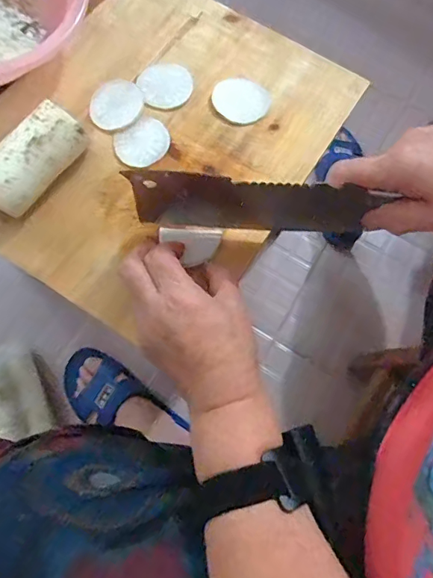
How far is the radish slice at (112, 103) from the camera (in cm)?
45.3
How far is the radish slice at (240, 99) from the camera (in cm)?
46.0
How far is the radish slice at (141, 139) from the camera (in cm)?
43.8
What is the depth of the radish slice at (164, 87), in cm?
46.4
